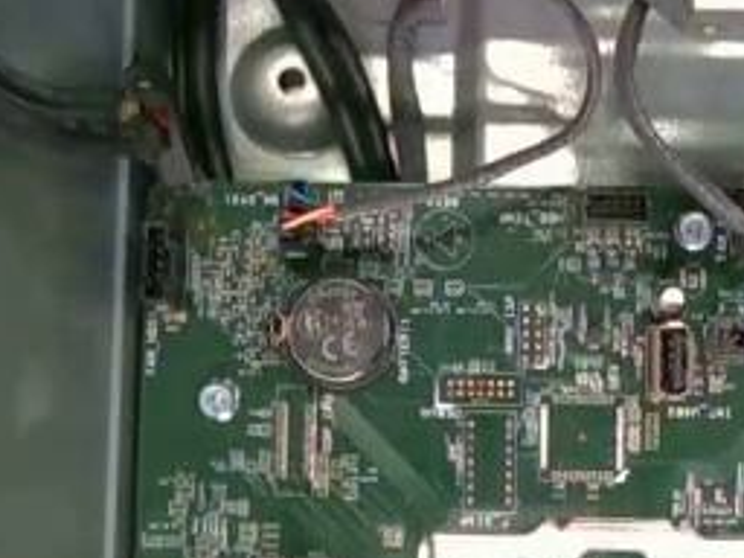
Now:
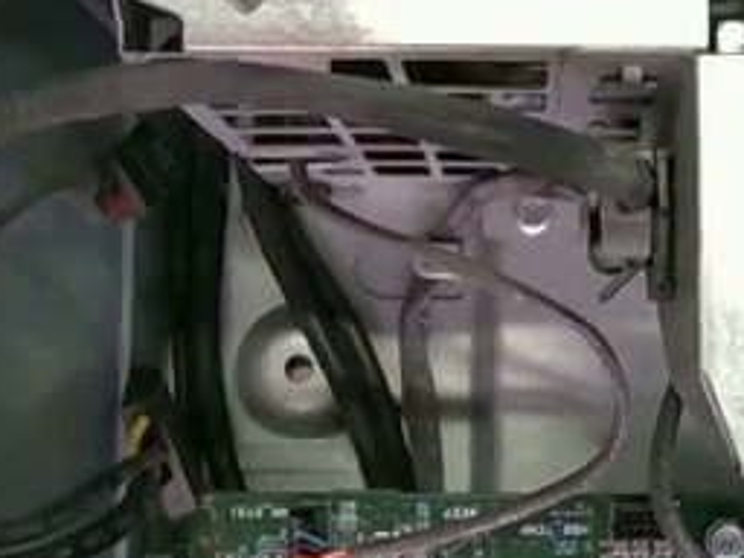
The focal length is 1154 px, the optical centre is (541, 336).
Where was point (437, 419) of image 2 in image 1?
[422, 133]
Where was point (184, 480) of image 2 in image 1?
[182, 153]
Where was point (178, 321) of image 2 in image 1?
[178, 30]
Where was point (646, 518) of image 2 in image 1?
[618, 200]
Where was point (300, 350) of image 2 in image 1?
[292, 63]
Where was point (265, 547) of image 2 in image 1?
[257, 232]
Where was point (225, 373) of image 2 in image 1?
[221, 86]
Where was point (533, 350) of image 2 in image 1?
[513, 67]
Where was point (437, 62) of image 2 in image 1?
out of view
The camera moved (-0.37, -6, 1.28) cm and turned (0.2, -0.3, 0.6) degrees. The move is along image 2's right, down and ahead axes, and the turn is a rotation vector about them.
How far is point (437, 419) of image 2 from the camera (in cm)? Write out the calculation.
In image 1: (422, 133)
Lens distortion: small
With the camera's turn undone = (422, 133) rotated by (-0.2, 0.3, -0.6) degrees = (426, 138)
Parallax in y = 138 − 419 = -281 px
Pixels from centre = 138 − 336 = -198 px
Depth = (focal length × move down − pixels from centre × move ahead) / parallax = (1154 × (-6) − (-198) × 1.28) / (-281) = (-6924 − (-253.44)) / (-281) = -6670.56 / (-281) = 23.7 cm
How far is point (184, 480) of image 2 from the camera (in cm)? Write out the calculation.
In image 1: (182, 153)
Lens distortion: small
With the camera's turn undone = (182, 153) rotated by (-0.2, 0.3, -0.6) degrees = (187, 161)
Parallax in y = 161 − 480 = -319 px
Pixels from centre = 161 − 336 = -175 px
Depth = (focal length × move down − pixels from centre × move ahead) / parallax = (1154 × (-6) − (-175) × 1.28) / (-319) = (-6924 − (-224)) / (-319) = -6700 / (-319) = 21.0 cm
